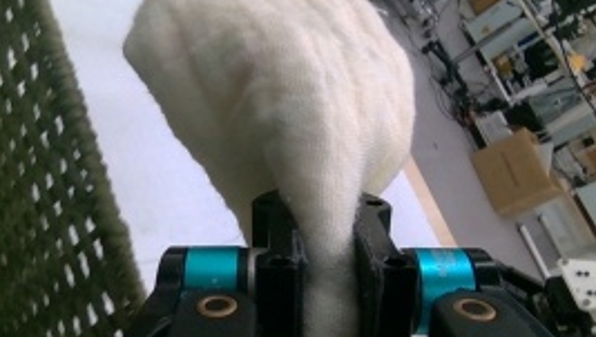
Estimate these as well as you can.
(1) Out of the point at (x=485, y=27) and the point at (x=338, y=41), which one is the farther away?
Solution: The point at (x=485, y=27).
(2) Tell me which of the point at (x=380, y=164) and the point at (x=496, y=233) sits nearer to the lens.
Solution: The point at (x=380, y=164).
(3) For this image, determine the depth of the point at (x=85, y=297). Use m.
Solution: About 0.155 m.
